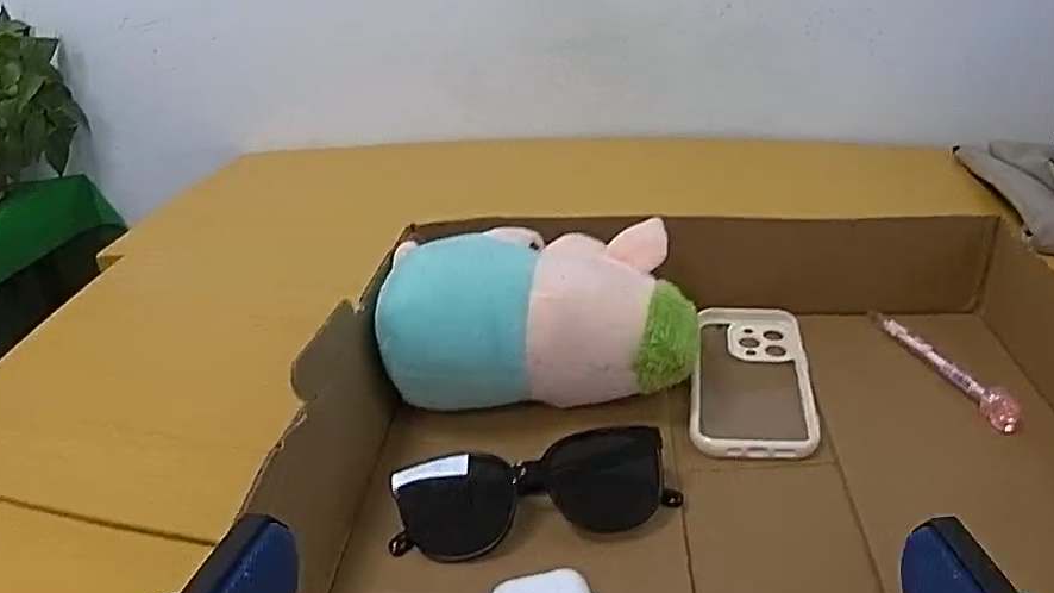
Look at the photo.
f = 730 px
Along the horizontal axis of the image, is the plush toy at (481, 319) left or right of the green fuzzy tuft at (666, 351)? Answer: Left.
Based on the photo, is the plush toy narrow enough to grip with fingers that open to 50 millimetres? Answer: Nope.
